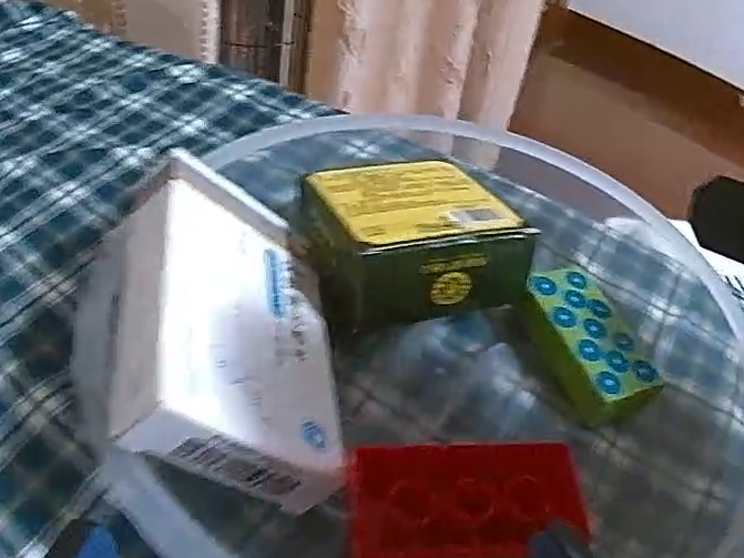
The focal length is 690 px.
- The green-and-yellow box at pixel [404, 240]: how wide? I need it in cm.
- 7.2 cm
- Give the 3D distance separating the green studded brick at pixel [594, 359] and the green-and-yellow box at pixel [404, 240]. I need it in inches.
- 3.1 in
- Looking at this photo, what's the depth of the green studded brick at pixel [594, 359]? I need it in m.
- 0.220 m
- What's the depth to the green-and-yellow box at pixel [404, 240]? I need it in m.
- 0.209 m
